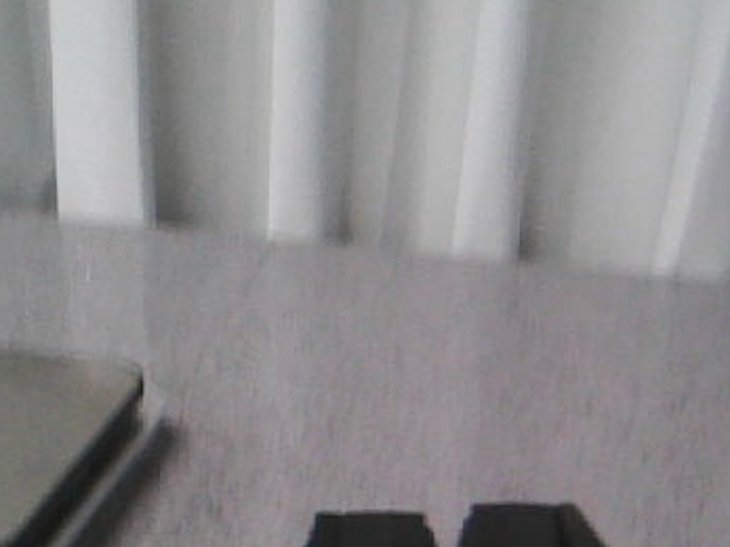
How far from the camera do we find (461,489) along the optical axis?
1.449ft

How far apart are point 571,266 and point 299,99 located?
0.224 metres

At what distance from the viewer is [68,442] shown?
39.4 cm

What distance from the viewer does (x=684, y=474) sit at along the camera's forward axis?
46.4 centimetres

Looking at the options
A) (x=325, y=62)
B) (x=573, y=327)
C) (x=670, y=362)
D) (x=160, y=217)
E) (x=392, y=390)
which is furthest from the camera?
(x=160, y=217)

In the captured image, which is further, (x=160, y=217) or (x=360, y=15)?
(x=160, y=217)

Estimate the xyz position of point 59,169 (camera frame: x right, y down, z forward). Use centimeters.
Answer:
(-21.2, -7.2, 74.1)

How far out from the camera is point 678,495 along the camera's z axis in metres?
0.447

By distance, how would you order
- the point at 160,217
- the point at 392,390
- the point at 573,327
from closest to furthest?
the point at 392,390 < the point at 573,327 < the point at 160,217

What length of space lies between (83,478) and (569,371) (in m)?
0.270

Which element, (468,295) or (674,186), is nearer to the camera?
(468,295)

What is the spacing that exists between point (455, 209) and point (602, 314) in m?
0.141

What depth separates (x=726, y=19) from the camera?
643mm

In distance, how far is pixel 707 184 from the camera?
2.256ft

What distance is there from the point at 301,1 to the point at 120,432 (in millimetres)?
339

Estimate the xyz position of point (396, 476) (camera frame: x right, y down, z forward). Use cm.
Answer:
(1.4, 8.9, 45.0)

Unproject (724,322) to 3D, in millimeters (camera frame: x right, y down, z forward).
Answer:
(222, 31, 630)

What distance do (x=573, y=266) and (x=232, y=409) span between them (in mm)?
326

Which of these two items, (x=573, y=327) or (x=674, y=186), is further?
(x=674, y=186)

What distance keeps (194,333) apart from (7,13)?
298 mm

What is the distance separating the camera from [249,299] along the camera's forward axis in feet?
2.033

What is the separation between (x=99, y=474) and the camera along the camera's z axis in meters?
0.401

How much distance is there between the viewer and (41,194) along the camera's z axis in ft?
2.556
